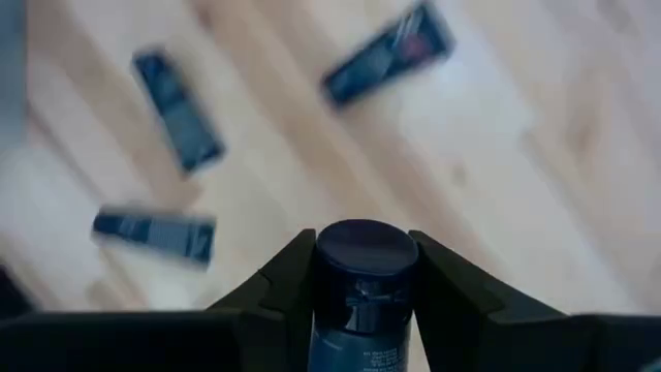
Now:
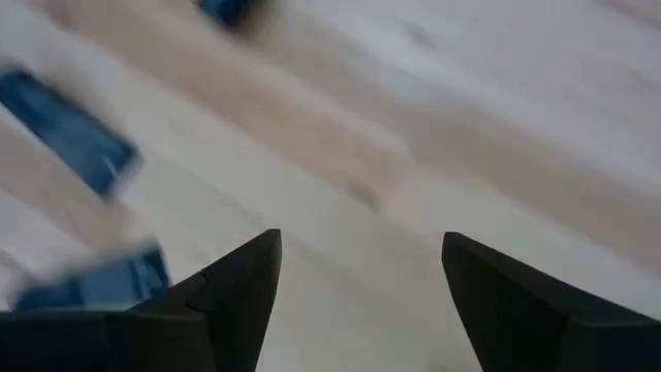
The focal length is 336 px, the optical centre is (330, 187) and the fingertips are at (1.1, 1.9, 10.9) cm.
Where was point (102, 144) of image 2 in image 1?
[203, 136]
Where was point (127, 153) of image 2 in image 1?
[217, 150]
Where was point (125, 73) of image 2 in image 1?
[238, 90]
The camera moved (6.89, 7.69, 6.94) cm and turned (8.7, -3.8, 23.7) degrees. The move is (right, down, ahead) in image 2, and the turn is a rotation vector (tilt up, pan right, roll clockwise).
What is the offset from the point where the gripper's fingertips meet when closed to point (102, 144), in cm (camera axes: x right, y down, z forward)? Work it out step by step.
Match in image 1: (203, 136)
Lens distortion: small
Corrected for the turn = (203, 136) rotated by (-8.7, 3.8, -23.7) degrees = (228, 236)
Shift in x = 228 - 102 = 126 px
Pixels from centre = 228 - 330 = -102 px
Depth = (focal length · move right - pixels from centre · move ahead) / shift = (336 · 6.89 - (-102) · 6.94) / 126 = (2315.04 - (-707.88)) / 126 = 3022.92 / 126 = 24.0 cm
Right of the camera ≈ -16.5 cm
Down from the camera ≈ -3.1 cm
Offset = (right, down, depth) - fingertips = (-16.5, -3.1, 24.0) - (1.1, 1.9, 10.9) = (-17.6, -5.0, 13.1) cm
Would closing now pinch that exact spot? no
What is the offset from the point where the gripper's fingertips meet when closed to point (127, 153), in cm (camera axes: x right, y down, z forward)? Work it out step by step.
Match in image 1: (217, 150)
Lens distortion: small
Corrected for the turn = (217, 150) rotated by (-8.7, 3.8, -23.7) degrees = (245, 243)
Shift in x = 245 - 127 = 118 px
Pixels from centre = 245 - 330 = -85 px
Depth = (focal length · move right - pixels from centre · move ahead) / shift = (336 · 6.89 - (-85) · 6.94) / 118 = (2315.04 - (-589.9)) / 118 = 2904.94 / 118 = 24.6 cm
Right of the camera ≈ -15.0 cm
Down from the camera ≈ -2.5 cm
Offset = (right, down, depth) - fingertips = (-15.0, -2.5, 24.6) - (1.1, 1.9, 10.9) = (-16.1, -4.4, 13.7) cm
Would closing now pinch that exact spot? no
